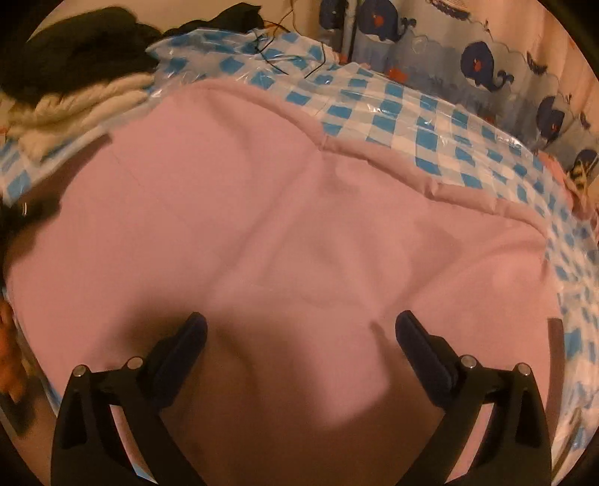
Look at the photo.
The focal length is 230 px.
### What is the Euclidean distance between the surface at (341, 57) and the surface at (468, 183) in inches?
about 29.7 in

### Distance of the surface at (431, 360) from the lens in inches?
about 2.9 in

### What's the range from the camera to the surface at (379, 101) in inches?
about 19.7 in

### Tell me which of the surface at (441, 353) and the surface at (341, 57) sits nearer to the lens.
the surface at (441, 353)

